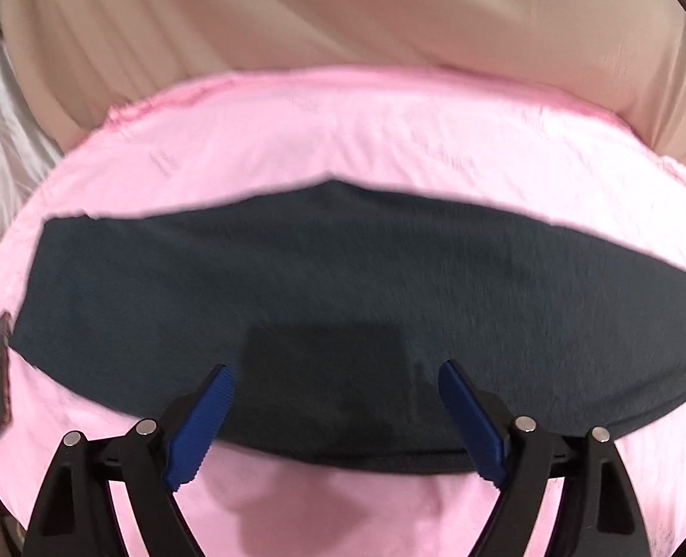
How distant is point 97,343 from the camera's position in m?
0.171

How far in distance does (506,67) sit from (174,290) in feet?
1.717

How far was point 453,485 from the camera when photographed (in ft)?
0.403

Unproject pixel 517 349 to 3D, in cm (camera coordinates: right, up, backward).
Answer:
(10.8, -4.4, -15.6)

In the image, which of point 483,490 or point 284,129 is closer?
point 483,490

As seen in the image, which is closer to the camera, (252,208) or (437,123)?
(252,208)

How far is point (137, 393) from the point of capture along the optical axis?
0.153 metres

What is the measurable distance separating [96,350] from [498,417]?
26.2 cm

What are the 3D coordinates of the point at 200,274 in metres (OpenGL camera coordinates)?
(-0.103, 0.003, -0.195)

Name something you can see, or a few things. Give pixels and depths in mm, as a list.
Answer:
- dark pants (337,278): 188 mm
- pink sheet (337,129): 312 mm

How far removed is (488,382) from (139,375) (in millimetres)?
224

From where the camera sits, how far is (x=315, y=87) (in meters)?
0.383

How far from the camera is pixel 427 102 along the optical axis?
0.351 m

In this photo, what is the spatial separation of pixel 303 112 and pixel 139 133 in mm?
305

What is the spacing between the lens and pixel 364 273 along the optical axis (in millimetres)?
189

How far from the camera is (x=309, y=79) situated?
0.385 meters

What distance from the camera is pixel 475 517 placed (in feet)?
0.359
